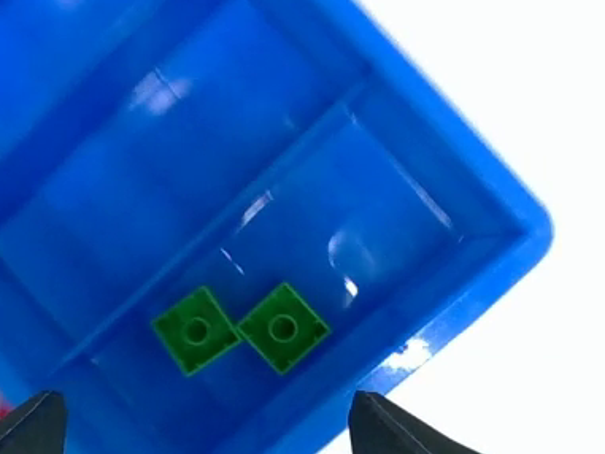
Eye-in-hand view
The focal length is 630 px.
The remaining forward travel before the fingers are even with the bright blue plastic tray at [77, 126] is 0.179 m.
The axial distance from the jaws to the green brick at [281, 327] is 0.106 m.
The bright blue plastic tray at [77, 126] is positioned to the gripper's left.
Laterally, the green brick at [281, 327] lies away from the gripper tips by 0.034 m right.
